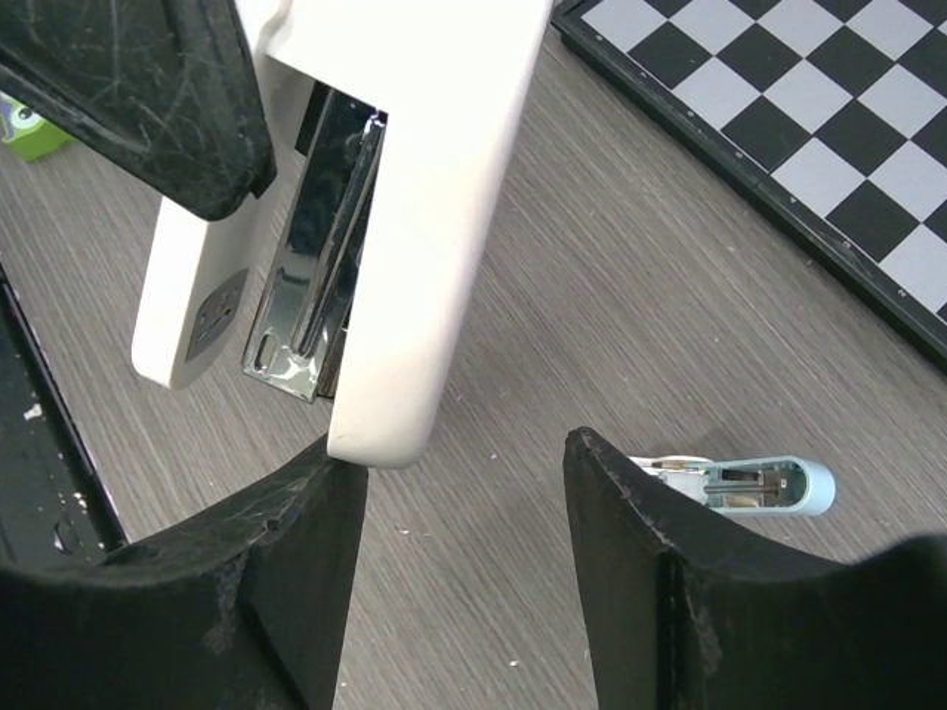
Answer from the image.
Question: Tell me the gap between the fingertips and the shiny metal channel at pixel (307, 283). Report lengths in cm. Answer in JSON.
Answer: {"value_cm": 6.3}

